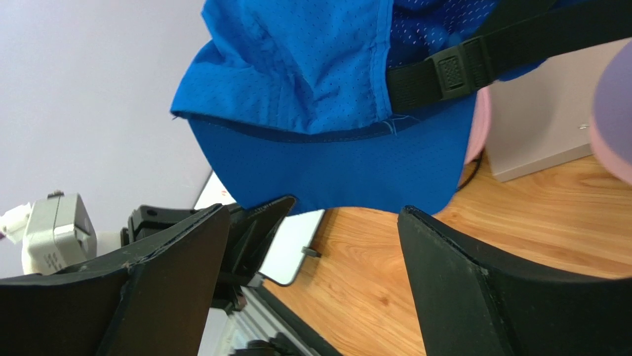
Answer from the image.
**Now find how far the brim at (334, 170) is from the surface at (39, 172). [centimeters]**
62.2

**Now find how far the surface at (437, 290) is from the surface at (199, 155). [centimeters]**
72.1

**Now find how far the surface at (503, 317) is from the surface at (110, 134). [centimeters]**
73.7

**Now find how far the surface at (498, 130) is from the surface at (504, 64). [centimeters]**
35.0

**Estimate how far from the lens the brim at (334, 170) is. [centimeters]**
24.9

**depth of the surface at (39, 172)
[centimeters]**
58.5

